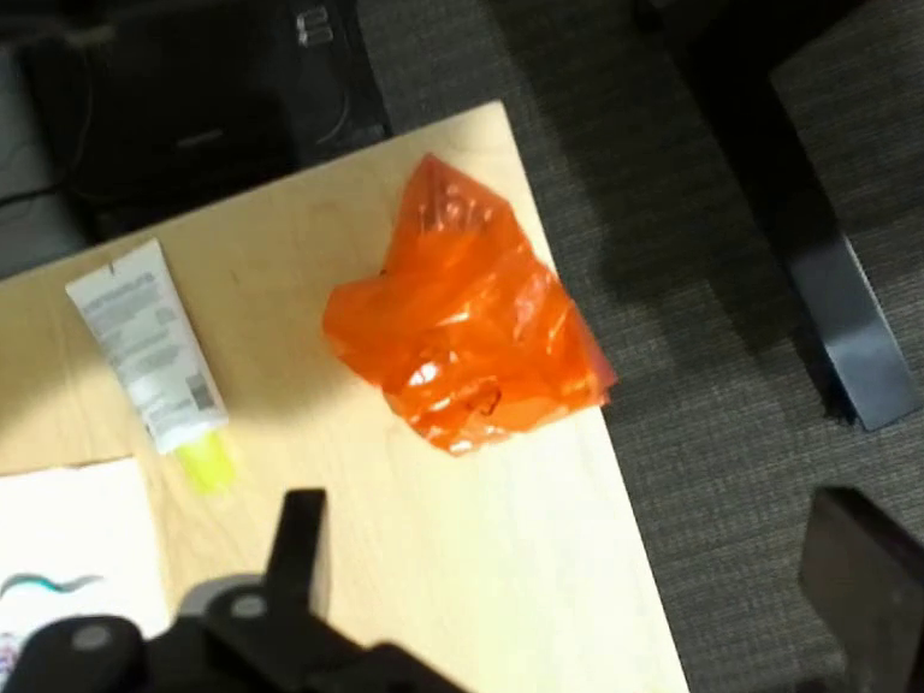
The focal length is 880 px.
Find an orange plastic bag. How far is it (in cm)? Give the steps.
Pixel: (467, 325)
Edges: (390, 247), (562, 416)
Size in the image = √((562 − 390)² + (416 − 247)²) = 241 px
Actual size ≈ 11.7 cm
Distance from the camera = focal length × actual size / size in the image = 880 × 11.7 / 241 = 42.7 cm
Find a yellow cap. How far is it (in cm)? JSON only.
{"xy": [207, 465], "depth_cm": 43.5}
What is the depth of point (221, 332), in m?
0.447
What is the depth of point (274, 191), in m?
0.434
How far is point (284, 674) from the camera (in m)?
0.100
